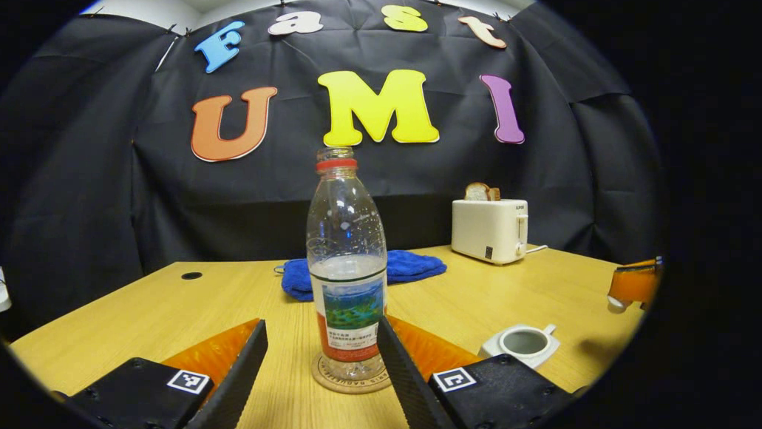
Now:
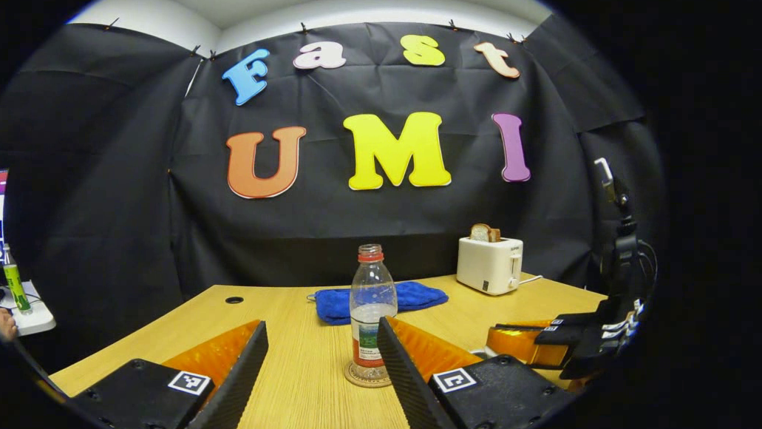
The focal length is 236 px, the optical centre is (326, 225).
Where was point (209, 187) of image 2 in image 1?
[172, 153]
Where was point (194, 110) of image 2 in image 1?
[163, 81]
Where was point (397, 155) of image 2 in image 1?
[378, 110]
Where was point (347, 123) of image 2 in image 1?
[321, 79]
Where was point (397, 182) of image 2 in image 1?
[378, 138]
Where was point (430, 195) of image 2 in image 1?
[416, 153]
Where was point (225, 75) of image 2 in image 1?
[198, 47]
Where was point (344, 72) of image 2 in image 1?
[321, 35]
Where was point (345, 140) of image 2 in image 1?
[320, 96]
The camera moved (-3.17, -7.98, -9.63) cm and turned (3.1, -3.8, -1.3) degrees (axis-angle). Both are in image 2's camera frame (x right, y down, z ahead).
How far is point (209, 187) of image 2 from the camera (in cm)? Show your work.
Match in image 1: (172, 153)
Lens distortion: too large to triangulate
Depth ≈ 73.1 cm
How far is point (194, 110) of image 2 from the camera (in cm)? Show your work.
Match in image 1: (163, 81)
Lens distortion: too large to triangulate
Depth ≈ 74.9 cm
